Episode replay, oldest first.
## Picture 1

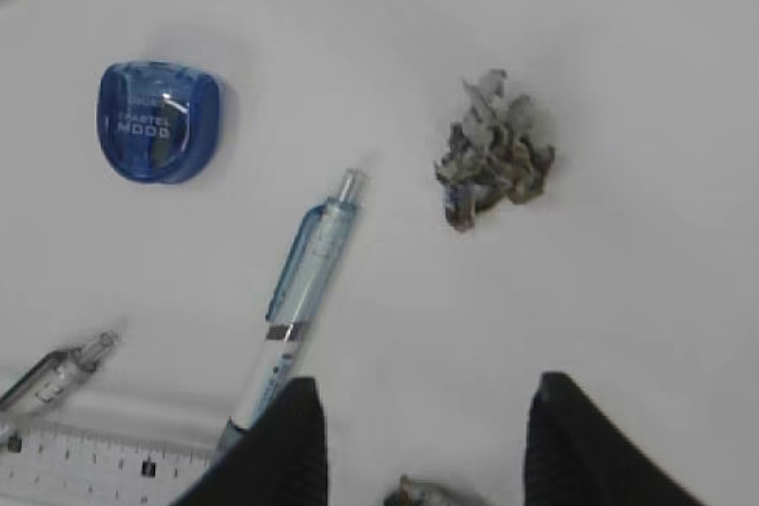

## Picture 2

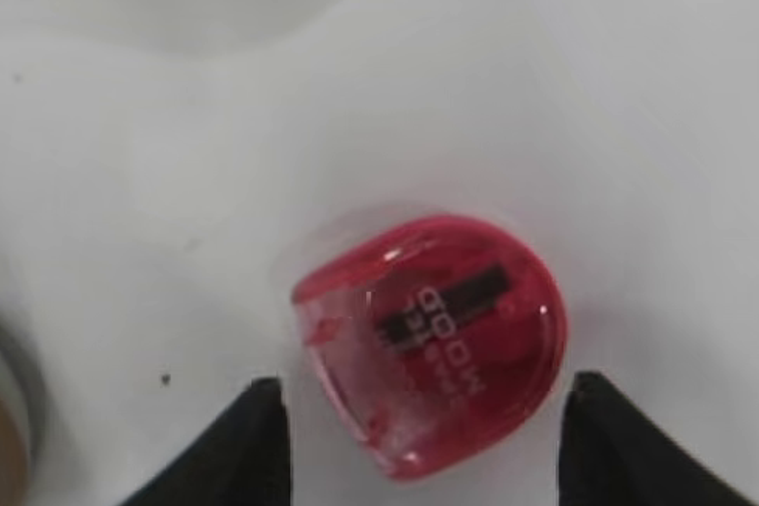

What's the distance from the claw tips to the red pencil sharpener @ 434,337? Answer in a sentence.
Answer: I'd put it at 11 mm.
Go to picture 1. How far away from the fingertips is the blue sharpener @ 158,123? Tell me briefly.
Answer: Around 167 mm to the blue sharpener @ 158,123.
